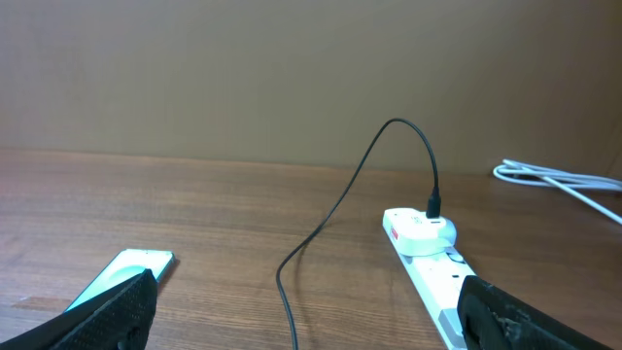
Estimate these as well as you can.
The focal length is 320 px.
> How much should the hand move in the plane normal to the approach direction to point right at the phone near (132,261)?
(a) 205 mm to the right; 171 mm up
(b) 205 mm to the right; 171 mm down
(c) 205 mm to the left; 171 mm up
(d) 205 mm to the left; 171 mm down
d
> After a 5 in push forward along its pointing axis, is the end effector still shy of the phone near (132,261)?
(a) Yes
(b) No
a
